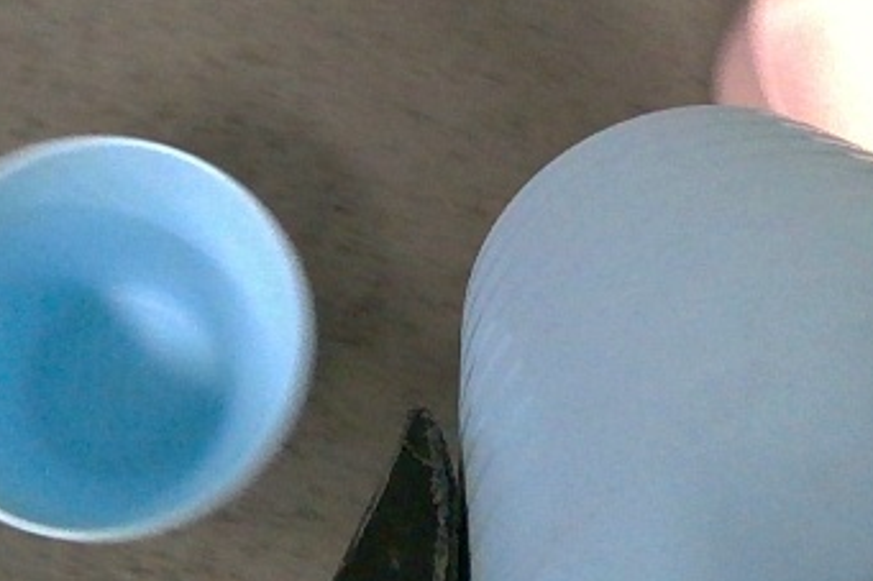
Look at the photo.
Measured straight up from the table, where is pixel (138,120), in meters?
It's 0.000 metres up.
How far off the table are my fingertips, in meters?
The drop is 0.173 metres.
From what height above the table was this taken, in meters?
The camera is at 0.271 metres.
